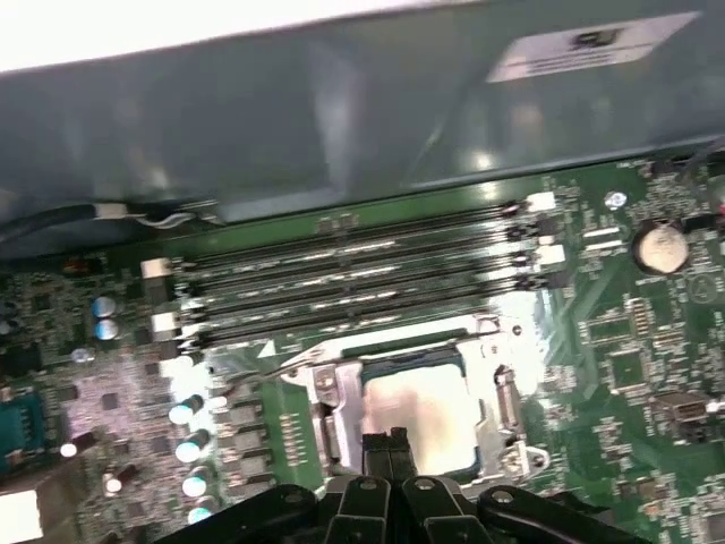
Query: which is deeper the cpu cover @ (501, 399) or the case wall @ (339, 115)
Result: That would be the cpu cover.
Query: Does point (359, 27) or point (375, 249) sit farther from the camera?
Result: Farther: point (375, 249)
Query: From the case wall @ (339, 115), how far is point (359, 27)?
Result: Around 3.1 cm.
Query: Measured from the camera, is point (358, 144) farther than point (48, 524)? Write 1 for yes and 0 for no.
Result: 0
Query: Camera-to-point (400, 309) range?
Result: I'd say 18.4 cm.
